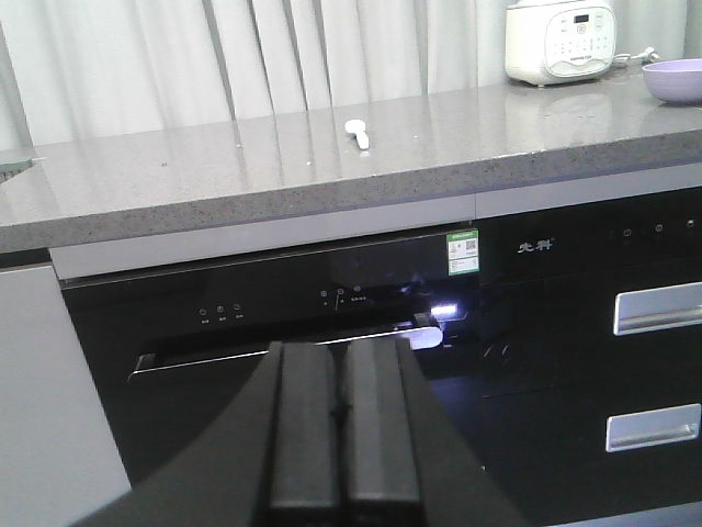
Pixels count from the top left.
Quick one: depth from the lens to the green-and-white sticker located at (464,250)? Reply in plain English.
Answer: The picture puts the green-and-white sticker located at (464,250) at a depth of 78.0 cm.
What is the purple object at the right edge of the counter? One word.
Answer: Bowl
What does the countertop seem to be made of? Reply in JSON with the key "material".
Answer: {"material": "stone"}
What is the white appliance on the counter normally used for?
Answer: Cooking food, such as rice
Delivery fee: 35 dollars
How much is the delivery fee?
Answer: 35 dollars
